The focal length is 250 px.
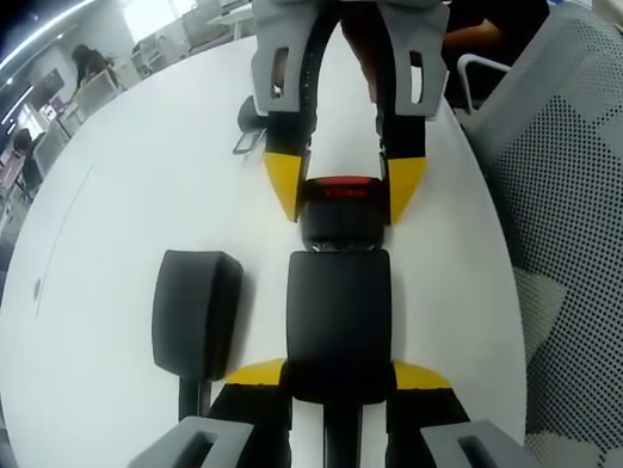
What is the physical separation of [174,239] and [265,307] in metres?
0.101

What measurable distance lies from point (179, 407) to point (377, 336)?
0.122 m

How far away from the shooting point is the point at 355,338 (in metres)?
0.099

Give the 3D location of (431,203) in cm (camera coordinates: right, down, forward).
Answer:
(8.3, -2.2, 16.2)

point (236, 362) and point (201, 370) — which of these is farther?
point (236, 362)

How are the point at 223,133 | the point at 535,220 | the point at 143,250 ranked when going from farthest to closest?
the point at 223,133, the point at 143,250, the point at 535,220

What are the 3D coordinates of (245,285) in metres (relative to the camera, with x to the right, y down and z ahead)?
(-0.042, 0.033, 0.155)

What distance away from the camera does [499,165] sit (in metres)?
0.177

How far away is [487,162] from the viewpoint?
0.189m

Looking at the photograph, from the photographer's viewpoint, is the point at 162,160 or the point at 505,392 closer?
the point at 505,392

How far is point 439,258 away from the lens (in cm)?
14.1

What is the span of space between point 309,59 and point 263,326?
0.495 ft

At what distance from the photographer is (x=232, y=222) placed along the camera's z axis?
18.2 cm

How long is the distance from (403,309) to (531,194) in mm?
147

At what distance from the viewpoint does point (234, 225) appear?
0.181 m

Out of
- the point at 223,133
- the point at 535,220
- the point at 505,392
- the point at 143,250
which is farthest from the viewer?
the point at 223,133

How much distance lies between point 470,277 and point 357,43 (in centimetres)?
15.8

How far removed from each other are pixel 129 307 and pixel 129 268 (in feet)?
0.122

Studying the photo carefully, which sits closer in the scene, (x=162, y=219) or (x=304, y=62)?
(x=304, y=62)

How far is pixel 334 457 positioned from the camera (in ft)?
0.261

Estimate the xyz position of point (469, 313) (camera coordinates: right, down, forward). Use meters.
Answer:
(0.091, 0.046, 0.120)

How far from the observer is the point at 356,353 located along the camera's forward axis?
96 millimetres

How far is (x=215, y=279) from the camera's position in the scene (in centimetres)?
12.9
